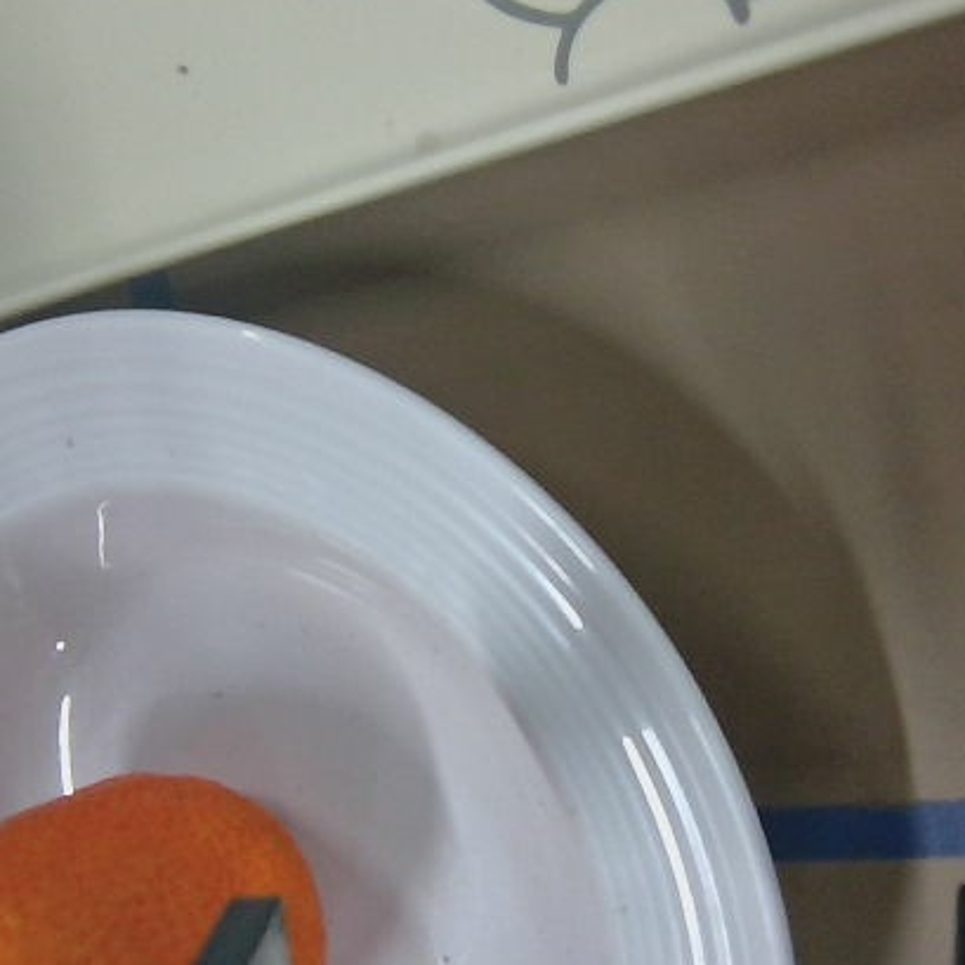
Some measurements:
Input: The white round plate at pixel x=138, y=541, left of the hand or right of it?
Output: left
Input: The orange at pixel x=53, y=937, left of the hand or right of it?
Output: left
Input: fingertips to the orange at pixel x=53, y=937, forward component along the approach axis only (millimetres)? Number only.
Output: 11
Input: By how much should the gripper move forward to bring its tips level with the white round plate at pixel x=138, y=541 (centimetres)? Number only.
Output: 5.3
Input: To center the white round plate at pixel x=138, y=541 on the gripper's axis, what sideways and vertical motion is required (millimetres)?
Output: left by 87, then up by 48
